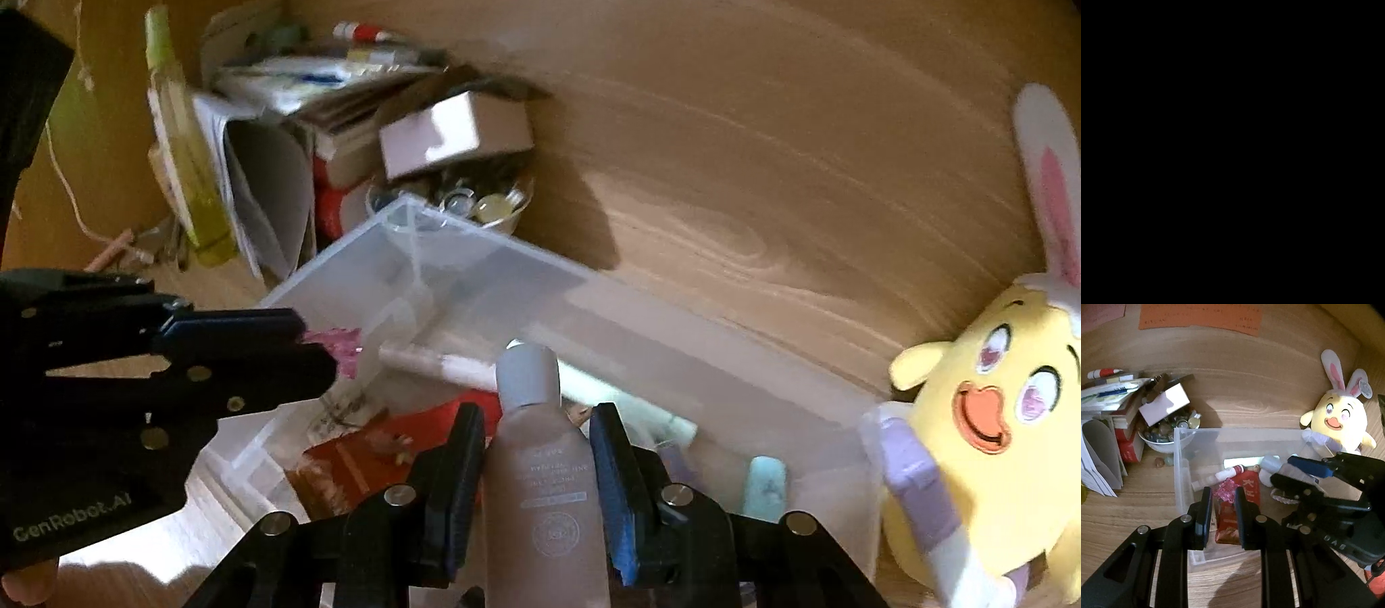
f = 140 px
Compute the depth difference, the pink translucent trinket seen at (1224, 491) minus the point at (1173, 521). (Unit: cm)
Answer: 12.0
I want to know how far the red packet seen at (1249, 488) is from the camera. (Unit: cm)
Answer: 21.4
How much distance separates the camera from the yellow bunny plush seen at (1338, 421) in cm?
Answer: 24.8
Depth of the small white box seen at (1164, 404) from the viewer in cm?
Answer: 17.6
